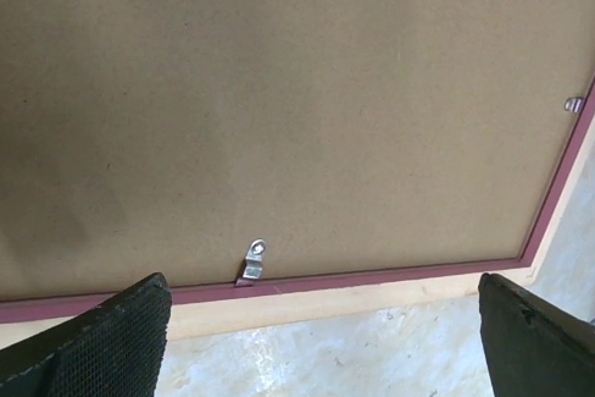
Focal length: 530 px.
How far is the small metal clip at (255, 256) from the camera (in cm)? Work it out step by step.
Real size ≈ 2.0 cm
Endpoints: (246, 285), (262, 240)
Size in the image = √((262 - 246)² + (285 - 240)²) = 48 px
Distance from the camera = focal length · real size / size in the image = 530 · 2.0 / 48 = 22.1 cm
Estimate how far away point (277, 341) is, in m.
0.247
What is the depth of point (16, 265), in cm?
15.7
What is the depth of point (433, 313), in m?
0.325
